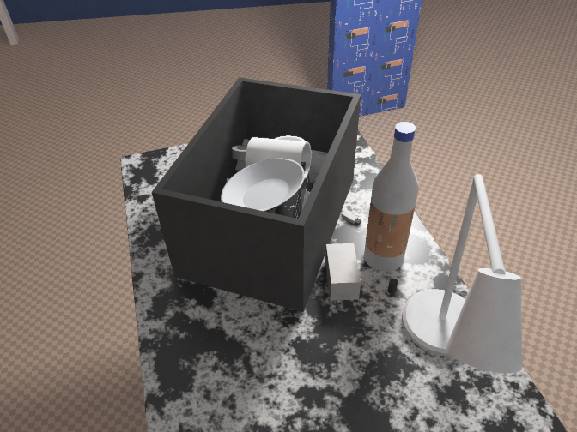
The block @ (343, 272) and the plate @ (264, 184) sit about 0.210 m from each other.
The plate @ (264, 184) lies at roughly 0.930 m from the camera.
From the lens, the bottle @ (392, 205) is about 0.873 m away.
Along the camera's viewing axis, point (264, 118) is 1.129 m out.
